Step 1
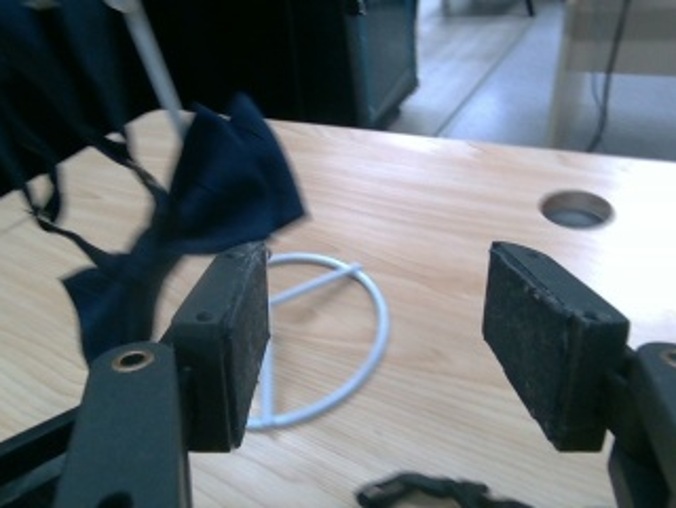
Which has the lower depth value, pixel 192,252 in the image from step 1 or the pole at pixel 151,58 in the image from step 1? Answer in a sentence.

Comparing pixel 192,252 in the image from step 1 with the pole at pixel 151,58 in the image from step 1, the nearer to the camera is pixel 192,252 in the image from step 1.

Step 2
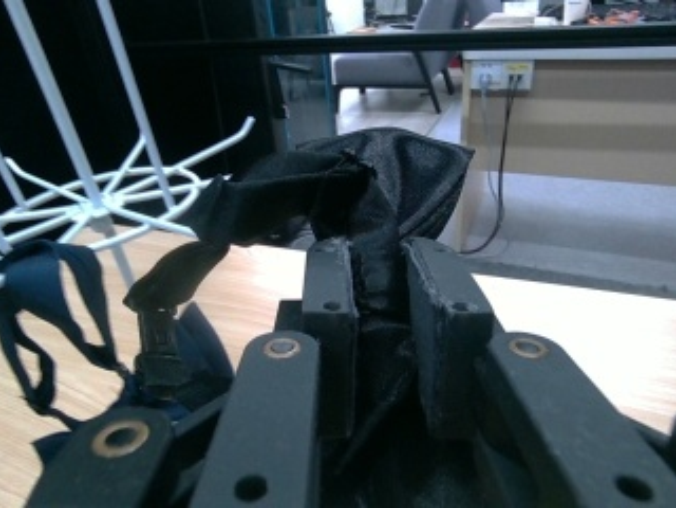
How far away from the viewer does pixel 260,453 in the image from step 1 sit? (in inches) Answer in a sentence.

The camera sees pixel 260,453 in the image from step 1 at a depth of 9.1 inches.

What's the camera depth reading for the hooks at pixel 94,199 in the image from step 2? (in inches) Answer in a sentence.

Looking through the camera, the hooks at pixel 94,199 in the image from step 2 is about 8.8 inches away.

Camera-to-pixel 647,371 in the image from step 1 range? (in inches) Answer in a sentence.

Relative to the camera, pixel 647,371 in the image from step 1 sits at a depth of 2.5 inches.

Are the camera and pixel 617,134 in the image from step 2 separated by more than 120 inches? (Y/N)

N.

